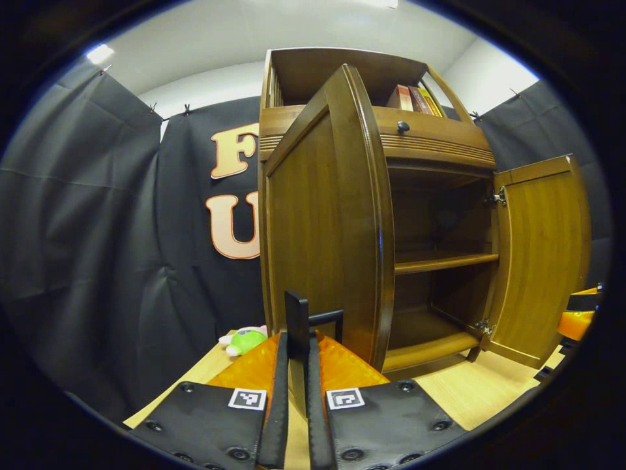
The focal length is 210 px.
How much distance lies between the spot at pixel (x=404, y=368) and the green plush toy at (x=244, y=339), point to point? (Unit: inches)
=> 19.6 inches
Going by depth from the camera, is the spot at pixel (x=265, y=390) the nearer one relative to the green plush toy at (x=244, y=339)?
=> yes
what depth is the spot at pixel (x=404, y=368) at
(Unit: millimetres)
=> 413 millimetres
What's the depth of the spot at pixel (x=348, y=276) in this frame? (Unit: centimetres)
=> 14.4 centimetres
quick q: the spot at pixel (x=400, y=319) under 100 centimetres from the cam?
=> yes
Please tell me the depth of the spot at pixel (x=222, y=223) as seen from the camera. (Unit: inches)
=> 33.7 inches
